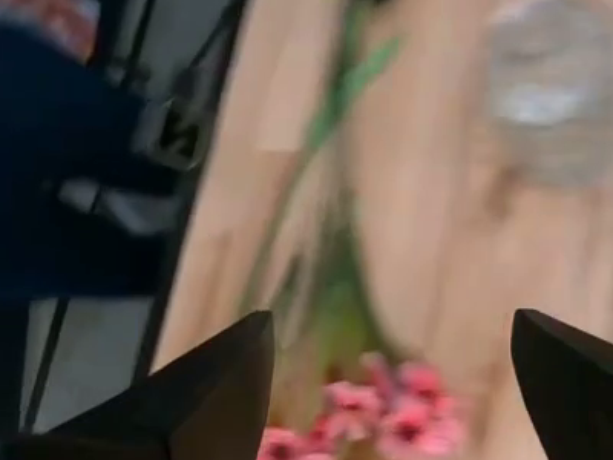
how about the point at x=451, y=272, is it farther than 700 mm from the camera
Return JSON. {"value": false}
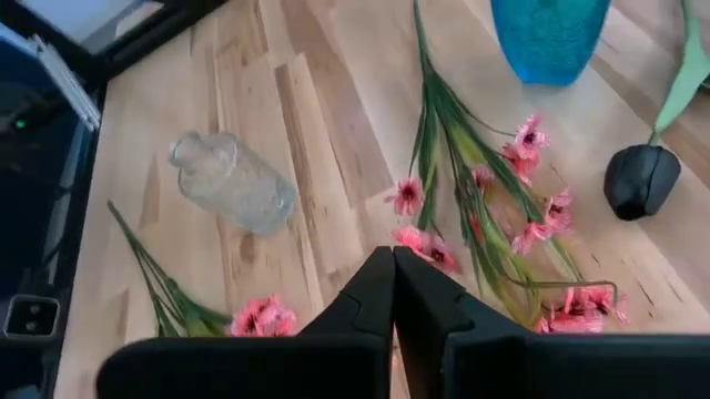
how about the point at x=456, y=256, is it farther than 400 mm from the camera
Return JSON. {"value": false}
